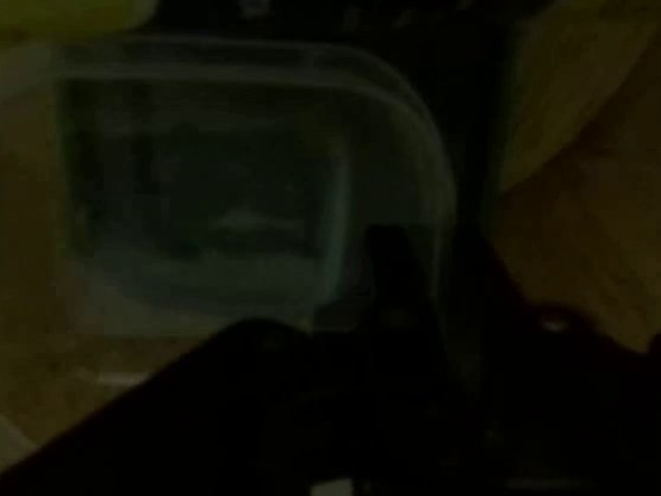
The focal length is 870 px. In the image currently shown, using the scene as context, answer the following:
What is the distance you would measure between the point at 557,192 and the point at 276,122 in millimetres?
67

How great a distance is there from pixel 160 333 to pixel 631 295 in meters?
0.099

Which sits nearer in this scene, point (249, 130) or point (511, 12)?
point (511, 12)

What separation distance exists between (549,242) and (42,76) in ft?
0.371

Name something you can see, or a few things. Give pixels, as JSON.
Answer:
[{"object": "clear bowl", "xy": [191, 228]}]

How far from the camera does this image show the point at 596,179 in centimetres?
19.1

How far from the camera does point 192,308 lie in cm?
19.1

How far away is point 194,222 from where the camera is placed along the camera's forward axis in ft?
0.601

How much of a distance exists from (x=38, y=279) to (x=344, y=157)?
2.79 inches

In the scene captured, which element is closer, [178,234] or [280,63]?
[280,63]

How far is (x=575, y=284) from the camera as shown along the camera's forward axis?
0.192m

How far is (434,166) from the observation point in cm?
17.2

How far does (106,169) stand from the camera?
0.177m

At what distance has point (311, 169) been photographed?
177 mm

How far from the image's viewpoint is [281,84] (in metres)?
0.166

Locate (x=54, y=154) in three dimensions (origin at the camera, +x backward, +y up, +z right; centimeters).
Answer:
(-17.4, 1.9, -5.7)

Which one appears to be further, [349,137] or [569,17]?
[349,137]

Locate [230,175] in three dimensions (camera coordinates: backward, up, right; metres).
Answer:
(-0.178, 0.015, -0.021)
